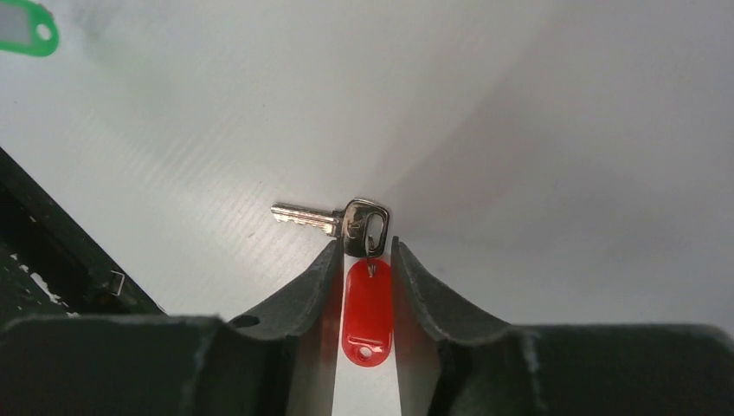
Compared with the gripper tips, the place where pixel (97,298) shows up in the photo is lower.
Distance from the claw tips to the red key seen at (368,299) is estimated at 26 millimetres.
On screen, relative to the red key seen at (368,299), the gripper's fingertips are higher.
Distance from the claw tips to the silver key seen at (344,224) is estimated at 20 millimetres.
